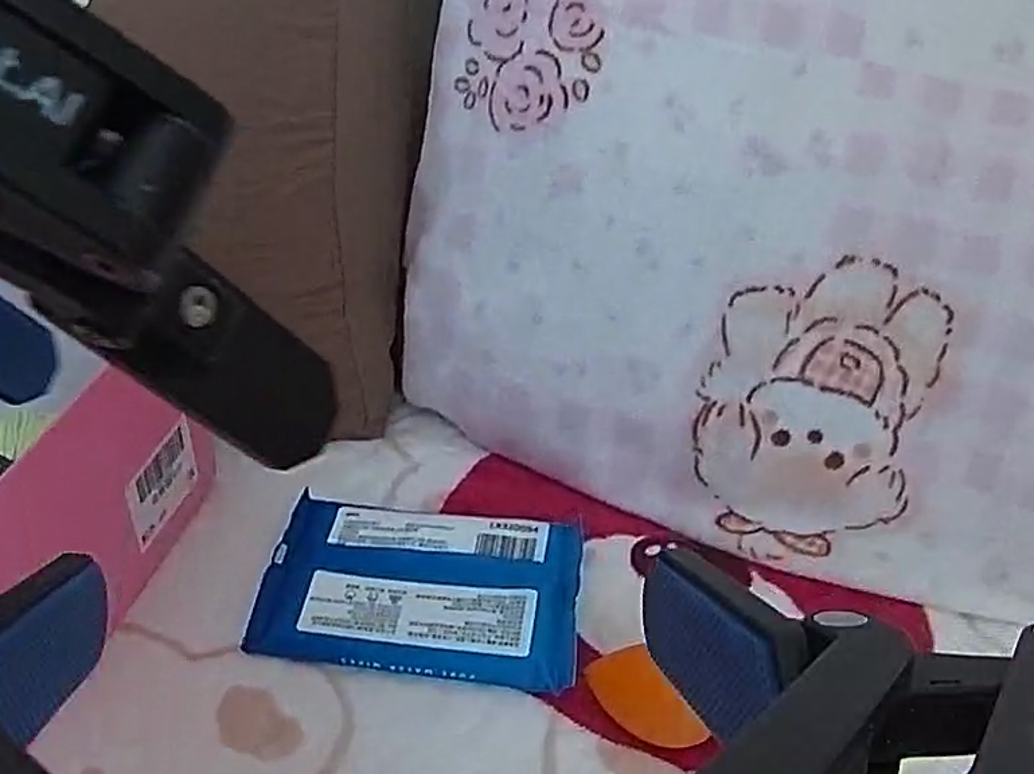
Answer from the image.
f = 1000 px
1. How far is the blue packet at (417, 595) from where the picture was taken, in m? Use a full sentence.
The distance between the lens and the blue packet at (417, 595) is 0.387 meters.
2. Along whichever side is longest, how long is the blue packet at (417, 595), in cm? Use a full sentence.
Measured along its longest side, the blue packet at (417, 595) is about 12.7 centimeters.
